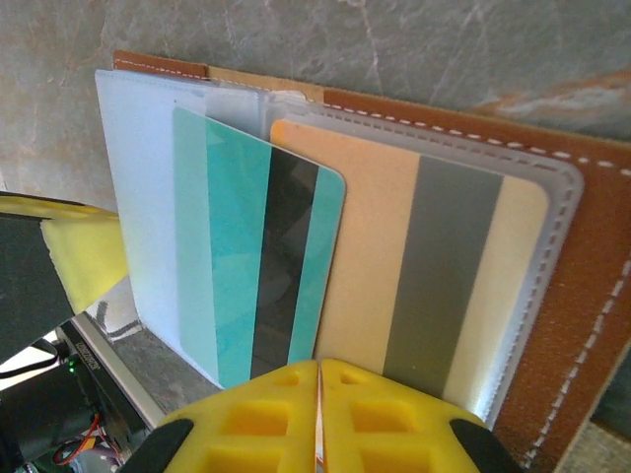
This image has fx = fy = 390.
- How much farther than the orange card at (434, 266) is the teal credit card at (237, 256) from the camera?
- ~33 mm
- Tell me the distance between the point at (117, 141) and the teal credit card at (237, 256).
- ~57 mm
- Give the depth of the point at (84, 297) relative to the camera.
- ~138 mm
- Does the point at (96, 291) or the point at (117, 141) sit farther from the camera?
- The point at (96, 291)
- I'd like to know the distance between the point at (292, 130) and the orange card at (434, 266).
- ~38 mm
